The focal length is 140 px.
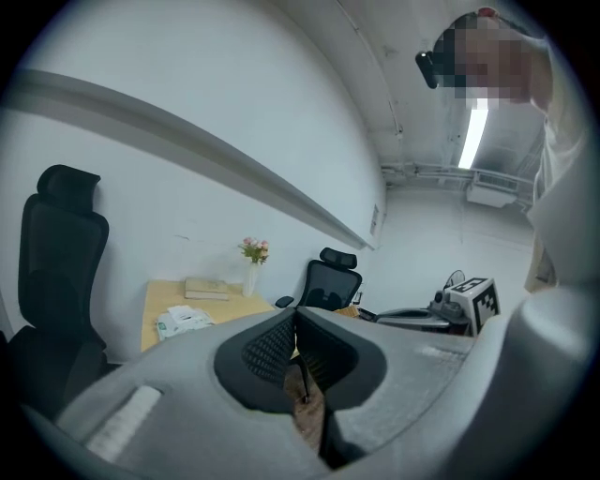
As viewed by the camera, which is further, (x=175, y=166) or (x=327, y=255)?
(x=327, y=255)

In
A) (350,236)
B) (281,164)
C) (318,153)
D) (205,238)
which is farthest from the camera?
(350,236)

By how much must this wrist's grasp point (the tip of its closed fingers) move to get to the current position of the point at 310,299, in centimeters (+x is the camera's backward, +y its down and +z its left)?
(-124.3, 56.1, -10.1)

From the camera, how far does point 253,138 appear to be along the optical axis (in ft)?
2.143

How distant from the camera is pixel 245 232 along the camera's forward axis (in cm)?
90.8

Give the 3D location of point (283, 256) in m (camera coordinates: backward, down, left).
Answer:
(-1.214, 0.155, 0.142)

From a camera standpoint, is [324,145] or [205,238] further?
[324,145]

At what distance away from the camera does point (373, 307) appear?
3154 mm

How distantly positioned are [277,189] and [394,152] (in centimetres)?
267.7

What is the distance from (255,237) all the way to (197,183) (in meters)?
0.507

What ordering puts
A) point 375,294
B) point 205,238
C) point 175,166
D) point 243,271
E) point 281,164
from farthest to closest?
1. point 375,294
2. point 243,271
3. point 281,164
4. point 205,238
5. point 175,166

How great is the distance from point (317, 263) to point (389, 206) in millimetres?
3267

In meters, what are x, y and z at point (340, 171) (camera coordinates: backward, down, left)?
(-1.403, -0.727, -0.438)

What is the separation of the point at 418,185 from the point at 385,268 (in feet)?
7.909

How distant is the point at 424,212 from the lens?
2.892 m

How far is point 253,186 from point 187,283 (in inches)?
27.63

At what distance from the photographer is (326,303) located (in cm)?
131.5

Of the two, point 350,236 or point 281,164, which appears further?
point 350,236

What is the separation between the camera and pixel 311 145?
3.283ft

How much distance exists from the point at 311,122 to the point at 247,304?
4.540 ft

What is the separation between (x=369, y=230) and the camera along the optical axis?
8.559ft

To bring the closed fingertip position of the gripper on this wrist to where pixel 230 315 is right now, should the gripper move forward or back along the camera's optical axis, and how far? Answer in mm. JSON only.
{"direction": "forward", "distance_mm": 449}

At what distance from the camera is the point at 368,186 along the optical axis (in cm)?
220.2

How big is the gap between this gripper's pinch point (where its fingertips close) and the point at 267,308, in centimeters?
74.0

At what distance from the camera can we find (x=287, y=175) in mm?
878

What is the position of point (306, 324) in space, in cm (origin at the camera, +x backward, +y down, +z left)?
(-9.0, 6.0, -0.4)

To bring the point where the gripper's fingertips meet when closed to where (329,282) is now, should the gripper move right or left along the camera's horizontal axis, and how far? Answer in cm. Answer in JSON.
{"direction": "right", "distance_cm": 28.9}
